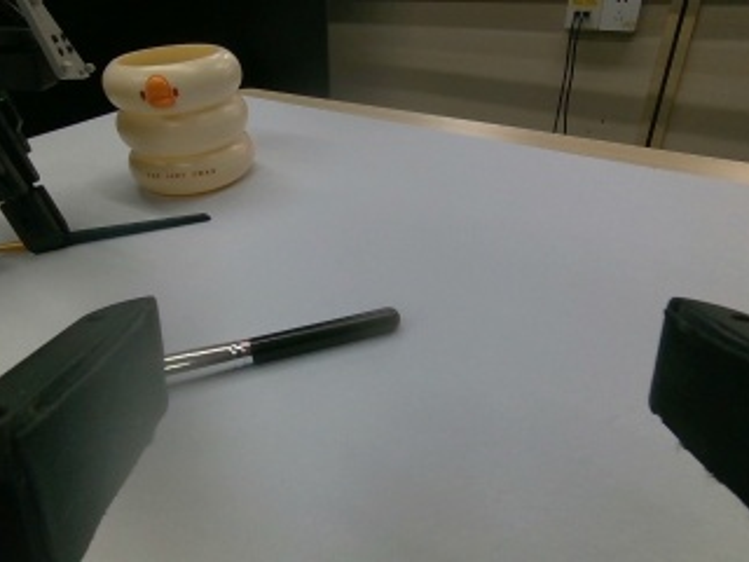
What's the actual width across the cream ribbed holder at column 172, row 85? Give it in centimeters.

roughly 9.7 centimeters

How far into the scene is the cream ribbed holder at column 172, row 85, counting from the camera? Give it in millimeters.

Depth: 348 millimeters.

